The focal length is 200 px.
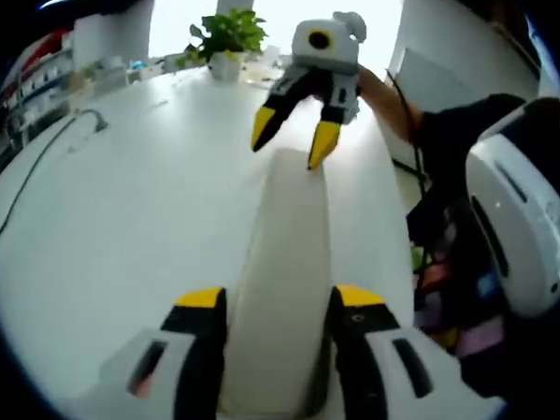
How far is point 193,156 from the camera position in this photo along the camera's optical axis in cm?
24.3

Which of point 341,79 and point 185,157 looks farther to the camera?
point 185,157

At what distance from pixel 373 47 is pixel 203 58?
6.359 ft

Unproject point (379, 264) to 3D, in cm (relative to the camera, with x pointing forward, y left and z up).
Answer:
(16.8, -9.6, -5.3)

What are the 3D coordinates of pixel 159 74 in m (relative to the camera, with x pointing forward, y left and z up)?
(2.126, 1.948, 2.151)

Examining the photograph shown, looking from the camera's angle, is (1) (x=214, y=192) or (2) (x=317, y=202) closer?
(2) (x=317, y=202)

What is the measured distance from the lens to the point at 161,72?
2140 millimetres

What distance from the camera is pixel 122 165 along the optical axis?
20.8 cm

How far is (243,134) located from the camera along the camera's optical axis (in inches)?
12.20

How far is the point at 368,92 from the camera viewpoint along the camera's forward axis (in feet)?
0.85

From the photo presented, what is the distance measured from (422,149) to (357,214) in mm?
228

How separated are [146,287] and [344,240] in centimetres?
18.1

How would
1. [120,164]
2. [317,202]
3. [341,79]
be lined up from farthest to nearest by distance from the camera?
[120,164]
[341,79]
[317,202]

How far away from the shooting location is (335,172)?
0.27m

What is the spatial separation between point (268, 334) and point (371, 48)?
2.51 m

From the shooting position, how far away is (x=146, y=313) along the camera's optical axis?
0.336ft

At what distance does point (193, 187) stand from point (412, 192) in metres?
2.09

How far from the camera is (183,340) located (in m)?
0.06

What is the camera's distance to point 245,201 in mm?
200

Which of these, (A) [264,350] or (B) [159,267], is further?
(B) [159,267]

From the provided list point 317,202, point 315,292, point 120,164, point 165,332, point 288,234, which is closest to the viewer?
point 165,332

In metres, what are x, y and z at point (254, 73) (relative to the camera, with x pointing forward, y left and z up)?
(0.708, 0.113, 0.600)

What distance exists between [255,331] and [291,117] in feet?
1.40
